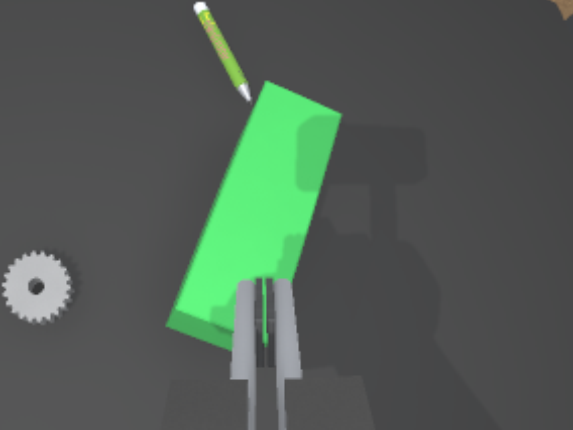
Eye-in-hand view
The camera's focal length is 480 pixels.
Find the depth of the pen at (222,49). Report lengths in meters. Digits only.
Answer:
0.34
Find the depth of the block at (257,212). Report lengths in meters. Digits only.
Answer:
0.24
Estimate depth: the gear at (29,279). Report lengths in meters. Digits only.
Answer:
0.25
